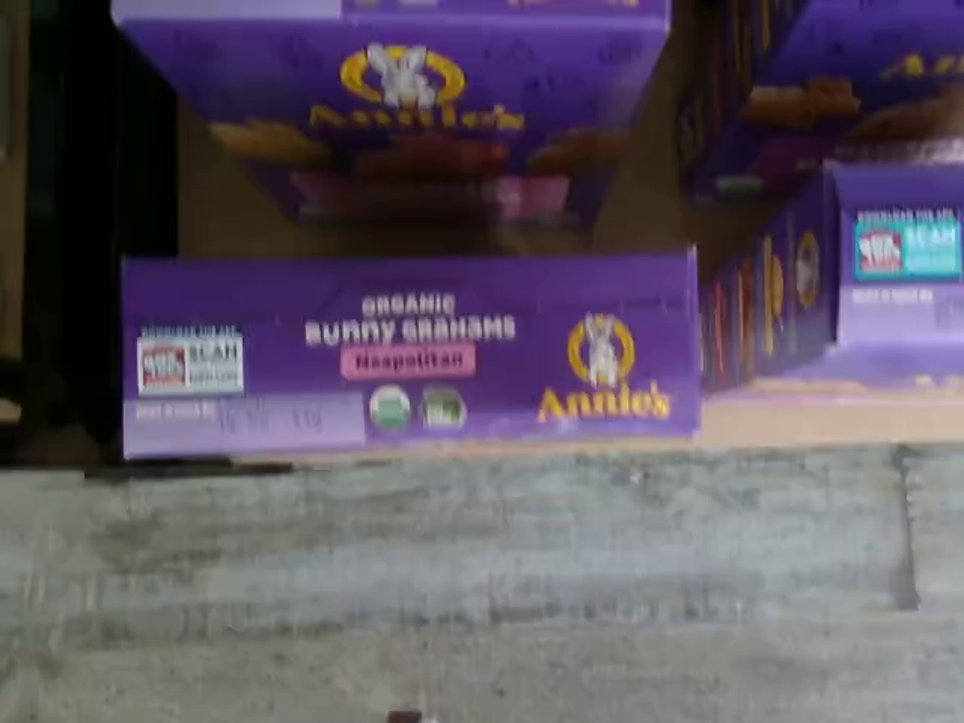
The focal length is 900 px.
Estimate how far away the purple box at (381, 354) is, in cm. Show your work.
Actual span ≈ 13.5 cm
Edge pixels: (124, 359), (698, 350)
Apparent span = √((698 - 124)² + (359 - 350)²) = 574 px
Distance = focal length × actual span / apparent span = 900 × 13.5 / 574 = 21.2 cm
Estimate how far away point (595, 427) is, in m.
0.213
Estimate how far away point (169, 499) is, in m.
0.491
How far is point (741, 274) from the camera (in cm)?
30.3
